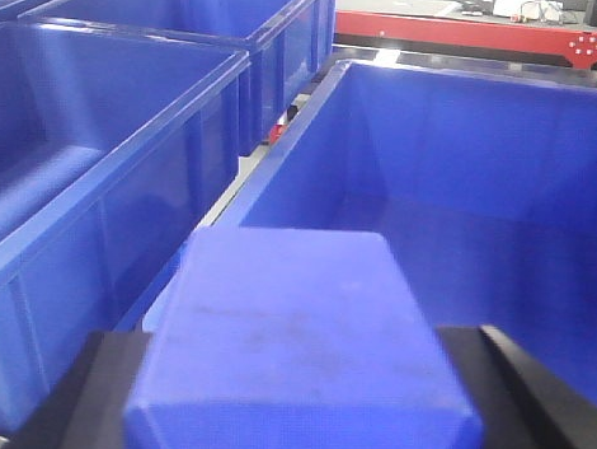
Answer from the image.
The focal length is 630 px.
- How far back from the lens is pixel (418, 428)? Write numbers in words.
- Three inches
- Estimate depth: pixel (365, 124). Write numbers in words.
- Twenty-nine inches
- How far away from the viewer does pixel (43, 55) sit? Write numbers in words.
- Thirty-three inches
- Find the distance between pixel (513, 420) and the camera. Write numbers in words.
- Three inches
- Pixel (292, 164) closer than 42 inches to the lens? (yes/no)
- Yes
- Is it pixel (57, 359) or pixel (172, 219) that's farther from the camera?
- Pixel (172, 219)
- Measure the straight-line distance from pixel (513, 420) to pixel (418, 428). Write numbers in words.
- One inch
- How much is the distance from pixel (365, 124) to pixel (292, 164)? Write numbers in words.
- Nine inches
